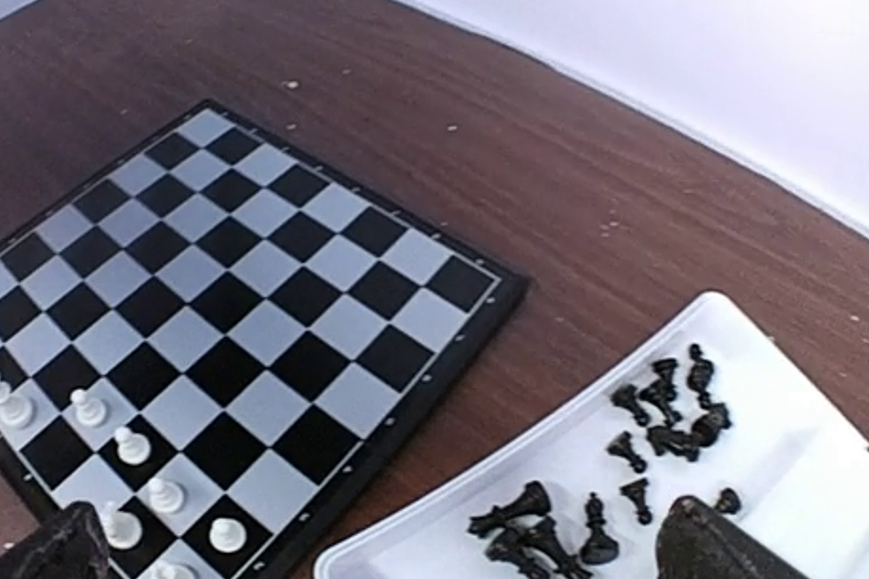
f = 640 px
To center the gripper on the white divided tray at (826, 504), go left or right?
=> right
If the gripper moves 16 cm in the direction it points, is it still short of the black-and-pale chequered board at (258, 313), or not?
=> yes
How far are the tips of the gripper jaws from the white pawn at (131, 445) (centimetres)? A rough figure will do. Digits only.
=> 23
Tell me which way, left or right, the TCP should go for the black-and-pale chequered board.
=> left
how far ahead along the gripper direction is the white divided tray
(Unit: centimetres) A rough figure will do. Digits only.
=> 12
